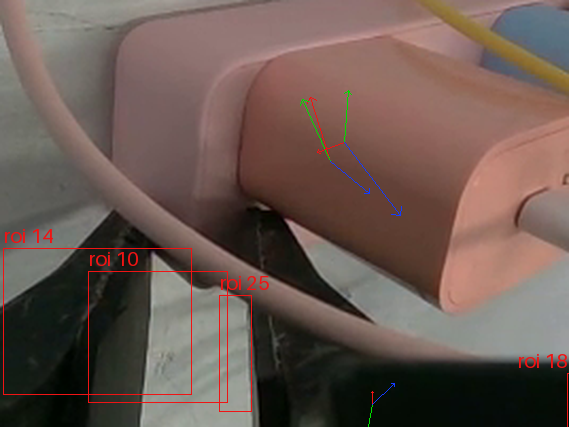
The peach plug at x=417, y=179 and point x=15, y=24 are 6.4 centimetres apart.
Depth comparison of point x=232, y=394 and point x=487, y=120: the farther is point x=232, y=394.
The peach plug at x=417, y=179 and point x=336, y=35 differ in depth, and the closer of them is the peach plug at x=417, y=179.
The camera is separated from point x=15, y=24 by 12.3 centimetres.
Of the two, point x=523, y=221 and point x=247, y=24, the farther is point x=247, y=24.
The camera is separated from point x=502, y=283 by 13.1 centimetres.
